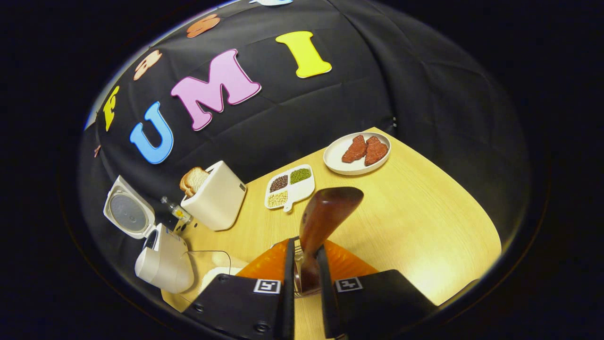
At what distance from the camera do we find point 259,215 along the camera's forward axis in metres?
0.389

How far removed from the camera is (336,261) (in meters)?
0.092

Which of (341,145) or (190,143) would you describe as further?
(190,143)

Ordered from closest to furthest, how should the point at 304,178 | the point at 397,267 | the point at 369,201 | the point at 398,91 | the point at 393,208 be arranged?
1. the point at 397,267
2. the point at 393,208
3. the point at 369,201
4. the point at 304,178
5. the point at 398,91

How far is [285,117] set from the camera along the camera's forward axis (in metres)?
0.564

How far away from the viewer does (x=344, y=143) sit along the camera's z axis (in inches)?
17.92

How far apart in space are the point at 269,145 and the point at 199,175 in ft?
1.065

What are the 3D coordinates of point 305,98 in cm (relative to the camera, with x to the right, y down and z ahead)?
(0.9, -33.3, 53.4)

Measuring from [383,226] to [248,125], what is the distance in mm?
588

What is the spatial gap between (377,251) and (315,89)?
61.6 cm

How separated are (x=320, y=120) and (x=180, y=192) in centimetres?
87.7

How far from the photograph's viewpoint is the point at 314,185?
0.386m

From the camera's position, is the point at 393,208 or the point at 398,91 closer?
the point at 393,208

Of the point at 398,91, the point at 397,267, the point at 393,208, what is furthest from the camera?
the point at 398,91

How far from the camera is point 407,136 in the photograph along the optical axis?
0.621m

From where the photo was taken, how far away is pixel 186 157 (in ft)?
1.865

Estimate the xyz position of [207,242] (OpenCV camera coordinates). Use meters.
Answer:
(-0.318, 0.266, 0.380)

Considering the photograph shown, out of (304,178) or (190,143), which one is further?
(190,143)

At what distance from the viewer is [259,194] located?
478mm

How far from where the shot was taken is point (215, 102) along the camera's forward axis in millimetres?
474

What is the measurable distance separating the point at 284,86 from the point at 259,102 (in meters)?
0.118

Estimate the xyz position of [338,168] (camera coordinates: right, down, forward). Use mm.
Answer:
(91, -12, 380)

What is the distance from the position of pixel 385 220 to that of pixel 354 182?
0.133 m
